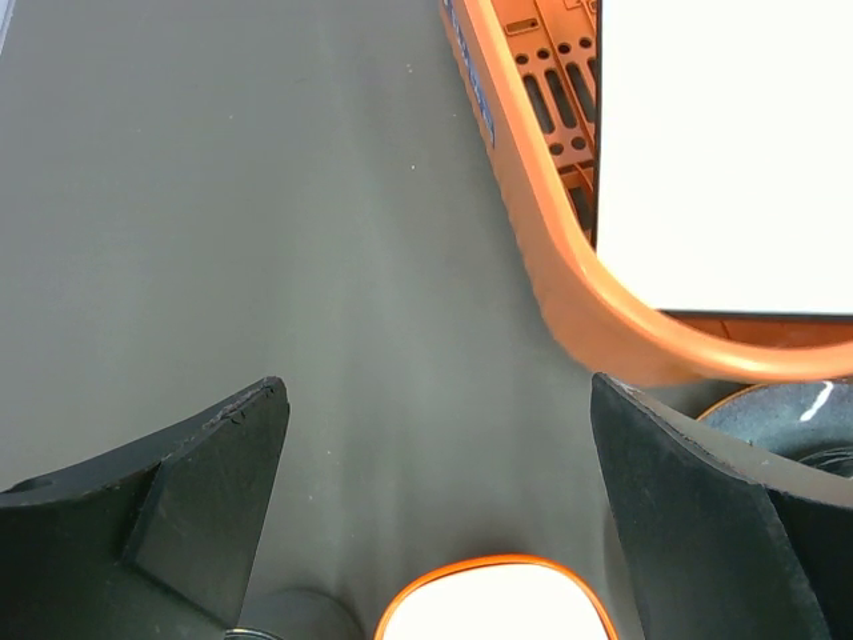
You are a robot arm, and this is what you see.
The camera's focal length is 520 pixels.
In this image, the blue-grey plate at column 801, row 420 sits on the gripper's right.
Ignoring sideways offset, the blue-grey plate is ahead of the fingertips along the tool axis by 7 cm.
